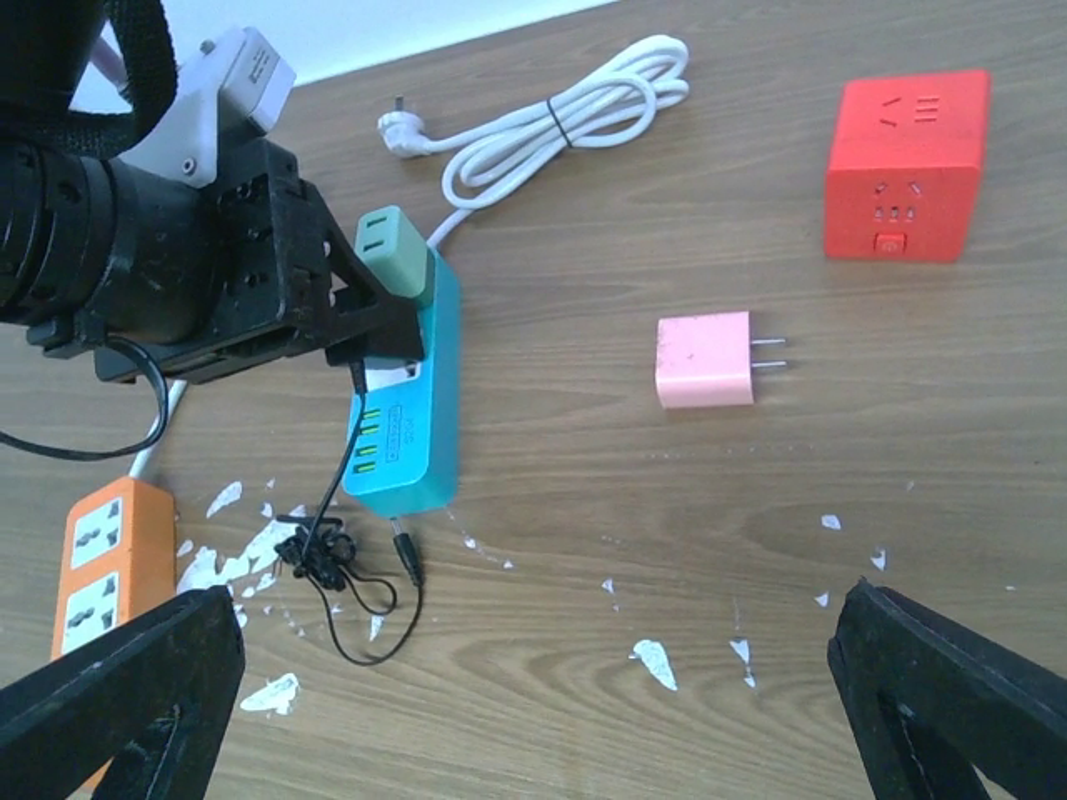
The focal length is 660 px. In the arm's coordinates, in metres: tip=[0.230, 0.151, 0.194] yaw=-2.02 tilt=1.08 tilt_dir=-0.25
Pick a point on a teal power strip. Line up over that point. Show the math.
Teal power strip: at (402, 474)
Going straight down, the gripper lands at: (713, 747)
Gap right in the image ≈ -0.126 m
Gap up in the image ≈ 0.121 m
Image right, in the arm's axes = (cos(yaw), sin(yaw)) = (cos(-2.02), sin(-2.02)) = (-0.434, -0.901)
Image up, in the arm's axes = (-sin(yaw), cos(yaw)) = (0.901, -0.434)
Move = gap right * image right + gap up * image up = -0.126 * (-0.434, -0.901) + 0.121 * (0.901, -0.434) = (0.164, 0.061) m
New position = tip + move = (0.230, 0.151) + (0.164, 0.061) = (0.394, 0.212) m
Distance to move = sqrt(0.164^2 + 0.061^2) = 0.175 m
Lined up already (within 0.02 m)? 0.175 >= 0.02, so no
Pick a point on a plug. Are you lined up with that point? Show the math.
Plug: at (706, 365)
Going straight down, the gripper lands at: (713, 747)
Gap right in the image ≈ 0.024 m
Gap up in the image ≈ 0.149 m
Image right, in the arm's axes = (cos(yaw), sin(yaw)) = (cos(-2.02), sin(-2.02)) = (-0.434, -0.901)
Image up, in the arm's axes = (-sin(yaw), cos(yaw)) = (0.901, -0.434)
Move = gap right * image right + gap up * image up = 0.024 * (-0.434, -0.901) + 0.149 * (0.901, -0.434) = (0.124, -0.086) m
New position = tip + move = (0.230, 0.151) + (0.124, -0.086) = (0.354, 0.065) m
Distance to move = sqrt(0.124^2 + (-0.086)^2) = 0.151 m
Lined up (within 0.02 m)? 0.151 >= 0.02, so no
